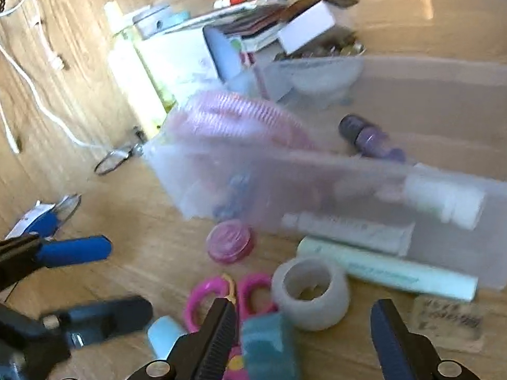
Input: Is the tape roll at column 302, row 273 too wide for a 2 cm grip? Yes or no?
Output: Yes
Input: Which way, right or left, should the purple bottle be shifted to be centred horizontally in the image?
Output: Left
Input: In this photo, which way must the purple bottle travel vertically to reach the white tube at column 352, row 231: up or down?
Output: Down
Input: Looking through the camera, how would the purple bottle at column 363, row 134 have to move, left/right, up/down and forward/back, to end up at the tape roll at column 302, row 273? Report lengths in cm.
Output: Left 4.7 cm / down 9.6 cm / back 6.0 cm
